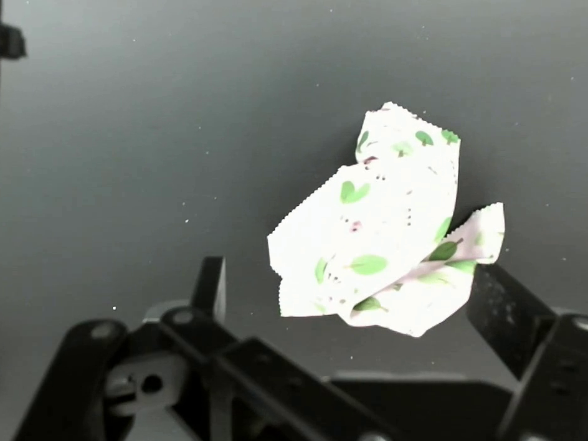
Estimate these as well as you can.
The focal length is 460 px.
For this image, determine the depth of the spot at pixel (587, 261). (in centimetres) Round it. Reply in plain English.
The spot at pixel (587, 261) is at a depth of 31 centimetres.
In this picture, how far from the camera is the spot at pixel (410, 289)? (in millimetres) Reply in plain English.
The depth of the spot at pixel (410, 289) is 263 millimetres.
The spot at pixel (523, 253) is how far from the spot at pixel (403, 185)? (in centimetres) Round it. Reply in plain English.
Going straight from the spot at pixel (403, 185) to the spot at pixel (523, 253) covers 12 centimetres.
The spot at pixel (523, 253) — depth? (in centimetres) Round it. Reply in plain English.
Along the camera's viewing axis, the spot at pixel (523, 253) is 32 centimetres out.
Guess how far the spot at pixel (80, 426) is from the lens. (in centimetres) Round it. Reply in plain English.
In camera coordinates, the spot at pixel (80, 426) has a depth of 8 centimetres.
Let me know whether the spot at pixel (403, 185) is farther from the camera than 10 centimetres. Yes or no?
Yes
